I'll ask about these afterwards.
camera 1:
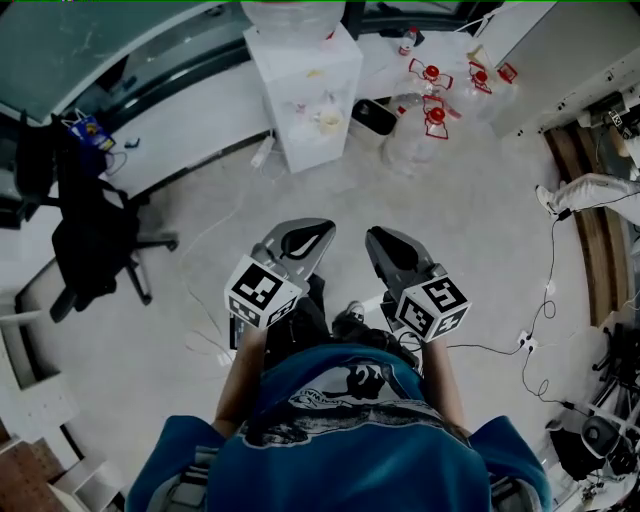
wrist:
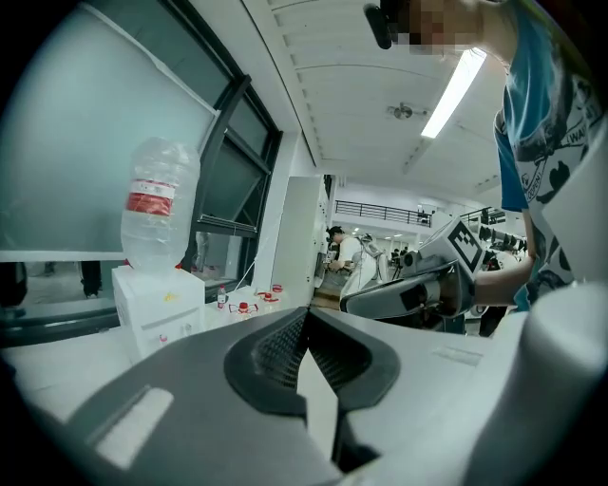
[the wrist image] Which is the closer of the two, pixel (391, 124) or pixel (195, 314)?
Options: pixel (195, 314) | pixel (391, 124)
pixel (195, 314)

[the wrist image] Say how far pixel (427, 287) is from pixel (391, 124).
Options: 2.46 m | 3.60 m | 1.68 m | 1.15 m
2.46 m

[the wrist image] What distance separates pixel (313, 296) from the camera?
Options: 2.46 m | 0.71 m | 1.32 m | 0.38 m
2.46 m

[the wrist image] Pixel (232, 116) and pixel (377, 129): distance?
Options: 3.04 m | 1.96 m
1.96 m

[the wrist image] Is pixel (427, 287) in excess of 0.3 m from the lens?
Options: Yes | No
No

